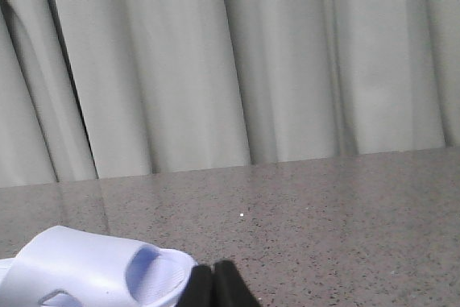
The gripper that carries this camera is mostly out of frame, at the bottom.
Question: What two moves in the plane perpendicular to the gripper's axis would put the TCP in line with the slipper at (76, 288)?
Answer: Left: 9.1 cm, down: 8.7 cm

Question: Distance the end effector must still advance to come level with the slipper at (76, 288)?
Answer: About 12.7 cm

